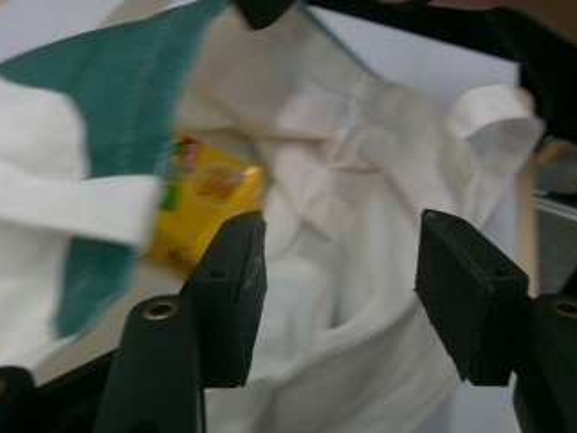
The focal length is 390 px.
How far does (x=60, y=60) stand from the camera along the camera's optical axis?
18.8 cm

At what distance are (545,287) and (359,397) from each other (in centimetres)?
110.2

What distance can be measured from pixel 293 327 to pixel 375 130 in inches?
5.88

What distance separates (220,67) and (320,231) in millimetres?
131

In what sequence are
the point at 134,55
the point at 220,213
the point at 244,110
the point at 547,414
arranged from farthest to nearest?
the point at 244,110
the point at 220,213
the point at 134,55
the point at 547,414

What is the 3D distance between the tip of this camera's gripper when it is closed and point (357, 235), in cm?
11.8

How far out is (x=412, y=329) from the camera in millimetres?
193

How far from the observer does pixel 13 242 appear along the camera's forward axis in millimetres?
166

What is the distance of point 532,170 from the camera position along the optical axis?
333 mm

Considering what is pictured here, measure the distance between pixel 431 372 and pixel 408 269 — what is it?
0.05 m

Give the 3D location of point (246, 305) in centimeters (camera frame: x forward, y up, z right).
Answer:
(7.8, -1.8, -0.8)

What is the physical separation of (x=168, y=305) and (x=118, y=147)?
0.10 meters

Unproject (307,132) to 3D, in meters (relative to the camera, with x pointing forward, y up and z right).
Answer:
(0.268, 0.058, 0.013)

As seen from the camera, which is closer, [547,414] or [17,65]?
[547,414]

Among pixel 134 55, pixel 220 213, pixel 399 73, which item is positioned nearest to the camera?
pixel 134 55

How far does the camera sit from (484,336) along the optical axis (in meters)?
0.07

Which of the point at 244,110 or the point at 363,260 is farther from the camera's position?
the point at 244,110

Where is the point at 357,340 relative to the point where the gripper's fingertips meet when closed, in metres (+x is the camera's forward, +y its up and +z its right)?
(0.066, -0.050, 0.017)

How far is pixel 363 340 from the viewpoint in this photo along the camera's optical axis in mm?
178

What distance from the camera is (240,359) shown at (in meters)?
0.07

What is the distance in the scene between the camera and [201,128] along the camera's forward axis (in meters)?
0.27

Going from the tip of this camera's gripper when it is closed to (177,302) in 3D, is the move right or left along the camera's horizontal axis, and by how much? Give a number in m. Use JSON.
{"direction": "left", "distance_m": 0.034}

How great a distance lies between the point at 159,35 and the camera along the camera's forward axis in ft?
0.56

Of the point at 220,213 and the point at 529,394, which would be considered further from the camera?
the point at 220,213

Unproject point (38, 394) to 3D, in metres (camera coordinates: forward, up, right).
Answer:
(0.060, -0.027, -0.038)

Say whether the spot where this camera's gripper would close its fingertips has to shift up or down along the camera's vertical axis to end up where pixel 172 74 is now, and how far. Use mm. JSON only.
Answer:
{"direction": "up", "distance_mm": 63}

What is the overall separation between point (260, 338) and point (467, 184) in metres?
0.17
